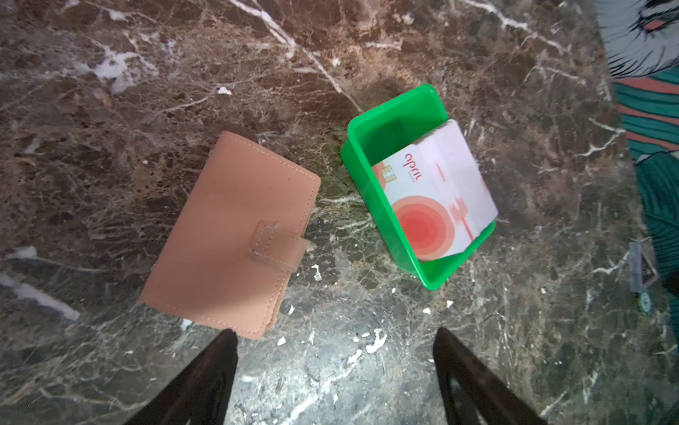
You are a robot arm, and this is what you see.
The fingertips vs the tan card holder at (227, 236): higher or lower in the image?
lower
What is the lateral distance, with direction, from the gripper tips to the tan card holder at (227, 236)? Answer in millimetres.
63mm left
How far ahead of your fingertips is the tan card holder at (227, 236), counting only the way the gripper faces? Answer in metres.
0.057m
